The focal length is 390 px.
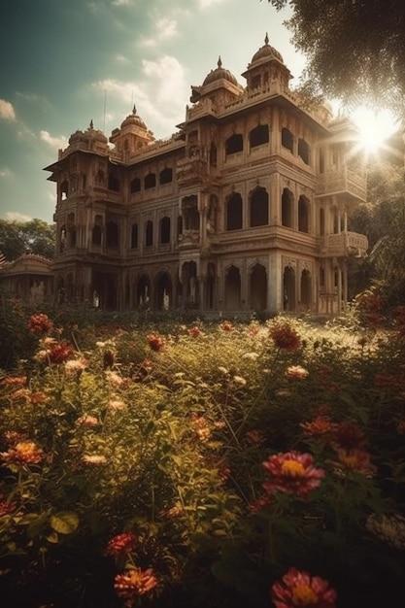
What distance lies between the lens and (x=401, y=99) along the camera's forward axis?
9.55 metres

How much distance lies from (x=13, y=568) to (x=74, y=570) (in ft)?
0.84

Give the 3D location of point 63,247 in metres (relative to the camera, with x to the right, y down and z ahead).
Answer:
(-10.18, -4.17, 28.72)

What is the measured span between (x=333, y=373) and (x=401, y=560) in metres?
2.62

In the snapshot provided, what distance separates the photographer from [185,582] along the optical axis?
1.56m

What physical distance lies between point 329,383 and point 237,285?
765 inches

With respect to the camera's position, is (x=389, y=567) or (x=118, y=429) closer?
(x=389, y=567)

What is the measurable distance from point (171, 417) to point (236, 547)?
118 cm

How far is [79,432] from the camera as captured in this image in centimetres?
229

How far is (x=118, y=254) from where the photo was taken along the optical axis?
2666 centimetres

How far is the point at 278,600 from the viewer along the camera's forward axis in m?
1.06

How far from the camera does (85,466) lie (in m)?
2.25

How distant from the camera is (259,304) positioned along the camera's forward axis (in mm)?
22156

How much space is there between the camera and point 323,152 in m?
22.0

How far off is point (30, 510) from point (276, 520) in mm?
1429

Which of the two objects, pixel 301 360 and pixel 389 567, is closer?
pixel 389 567

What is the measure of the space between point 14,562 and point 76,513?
1.23 feet

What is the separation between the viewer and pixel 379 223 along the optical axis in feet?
84.8

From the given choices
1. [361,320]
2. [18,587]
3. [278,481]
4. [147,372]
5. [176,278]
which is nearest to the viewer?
[278,481]

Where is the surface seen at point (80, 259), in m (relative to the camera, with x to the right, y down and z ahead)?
(-7.76, -2.80, 24.84)

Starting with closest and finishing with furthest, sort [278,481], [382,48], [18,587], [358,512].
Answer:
[278,481], [358,512], [18,587], [382,48]

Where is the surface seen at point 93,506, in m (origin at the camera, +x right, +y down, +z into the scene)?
(-0.55, 1.02, 1.97)

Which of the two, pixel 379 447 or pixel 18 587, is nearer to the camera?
pixel 18 587
